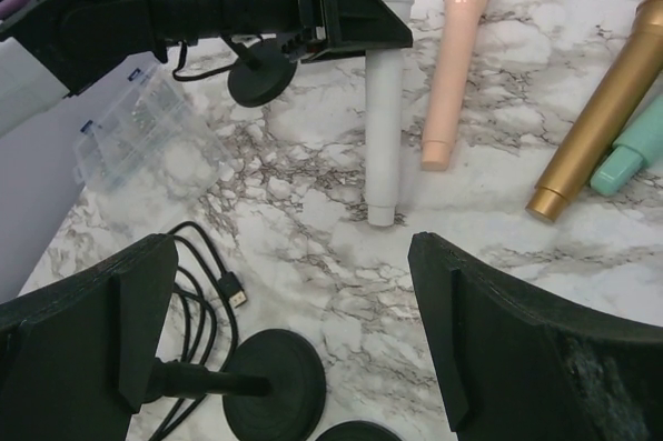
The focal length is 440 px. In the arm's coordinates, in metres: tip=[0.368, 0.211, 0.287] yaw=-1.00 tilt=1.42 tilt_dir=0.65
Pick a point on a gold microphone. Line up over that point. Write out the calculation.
Gold microphone: pixel (636, 67)
Where the gripper would land: (456, 357)
Gap right in the image ≈ 0.187 m
Gap up in the image ≈ 0.199 m
Image right, in the arm's axes = (cos(yaw), sin(yaw)) = (cos(-1.00), sin(-1.00)) = (0.540, -0.841)
Image up, in the arm's axes = (-sin(yaw), cos(yaw)) = (0.841, 0.540)
Move = gap right * image right + gap up * image up = 0.187 * (0.540, -0.841) + 0.199 * (0.841, 0.540) = (0.268, -0.050) m
Target = tip + move = (0.368, 0.211) + (0.268, -0.050) = (0.636, 0.161) m
Length of the move = sqrt(0.268^2 + (-0.050)^2) = 0.273 m
Lined up already (within 0.02 m)? 0.273 >= 0.02, so no
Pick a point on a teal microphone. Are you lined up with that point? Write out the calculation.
Teal microphone: pixel (639, 146)
Where the gripper would land: (456, 357)
Gap right in the image ≈ 0.168 m
Gap up in the image ≈ 0.132 m
Image right, in the arm's axes = (cos(yaw), sin(yaw)) = (cos(-1.00), sin(-1.00)) = (0.540, -0.841)
Image up, in the arm's axes = (-sin(yaw), cos(yaw)) = (0.841, 0.540)
Move = gap right * image right + gap up * image up = 0.168 * (0.540, -0.841) + 0.132 * (0.841, 0.540) = (0.202, -0.070) m
Target = tip + move = (0.368, 0.211) + (0.202, -0.070) = (0.570, 0.141) m
Length of the move = sqrt(0.202^2 + (-0.070)^2) = 0.214 m
Lined up (within 0.02 m)? 0.214 >= 0.02, so no
